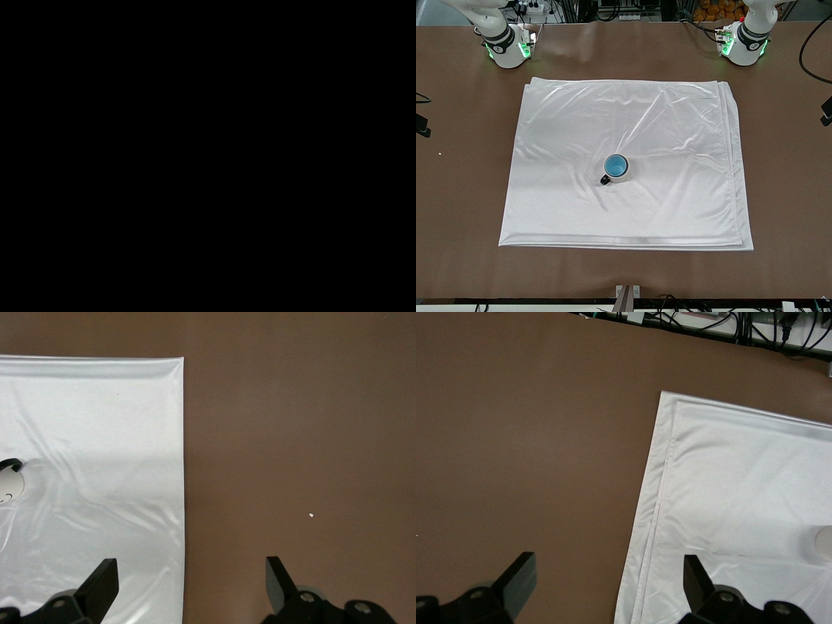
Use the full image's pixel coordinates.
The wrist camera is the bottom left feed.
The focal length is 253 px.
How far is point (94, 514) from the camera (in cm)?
60.4
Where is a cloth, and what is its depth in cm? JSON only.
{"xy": [97, 442], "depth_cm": 57.7}
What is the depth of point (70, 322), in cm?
54.1
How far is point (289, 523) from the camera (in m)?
0.604
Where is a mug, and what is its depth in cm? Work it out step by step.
Position in the image: (8, 487)
Endpoints: (12, 458), (12, 500)
Apparent size = 500 − 458 = 42 px
Actual size ≈ 9.5 cm
Depth = focal length × actual size / apparent size = 253 × 9.5 / 42 = 57.2 cm
